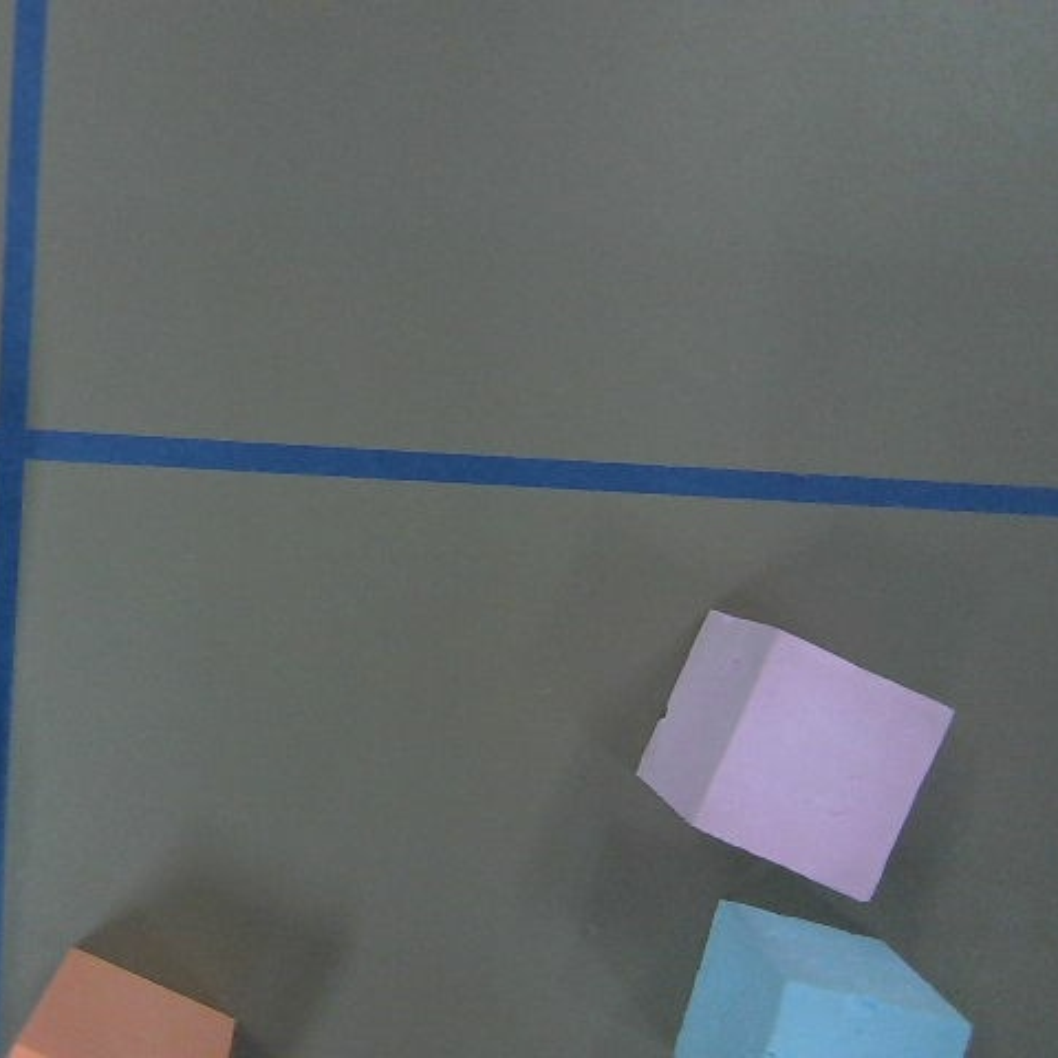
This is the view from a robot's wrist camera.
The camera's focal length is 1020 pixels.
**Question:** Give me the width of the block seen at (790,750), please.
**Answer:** 7.6 cm

